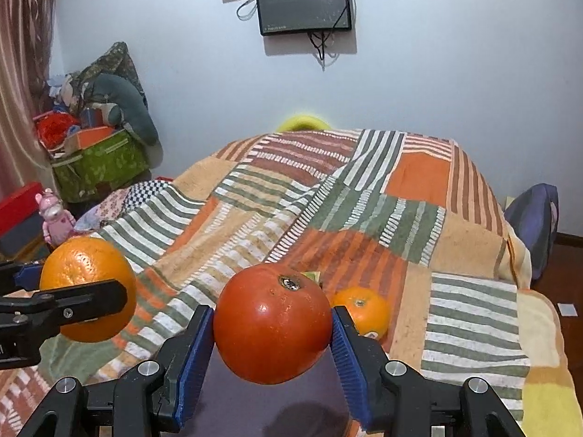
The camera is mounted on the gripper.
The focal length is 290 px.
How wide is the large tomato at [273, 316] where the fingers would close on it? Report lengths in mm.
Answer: Around 44 mm across.
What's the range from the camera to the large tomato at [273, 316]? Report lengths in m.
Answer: The large tomato at [273, 316] sits about 0.095 m away.
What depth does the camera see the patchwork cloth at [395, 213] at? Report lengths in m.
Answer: Its depth is about 0.407 m.
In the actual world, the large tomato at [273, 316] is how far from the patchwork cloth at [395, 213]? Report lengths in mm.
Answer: Somewhere around 372 mm.
